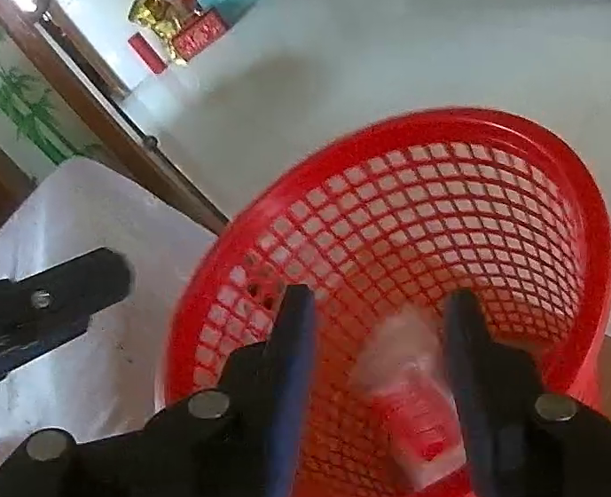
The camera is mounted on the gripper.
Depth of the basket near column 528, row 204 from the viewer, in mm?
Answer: 257 mm
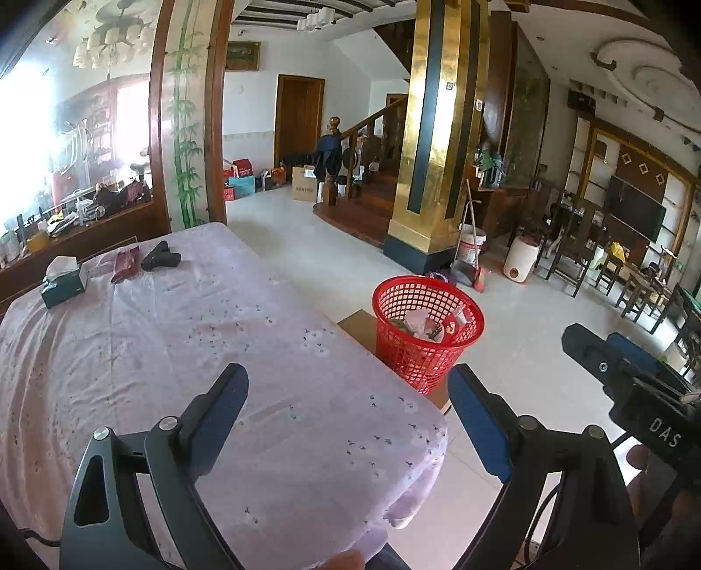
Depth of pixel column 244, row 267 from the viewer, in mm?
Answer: 585 mm
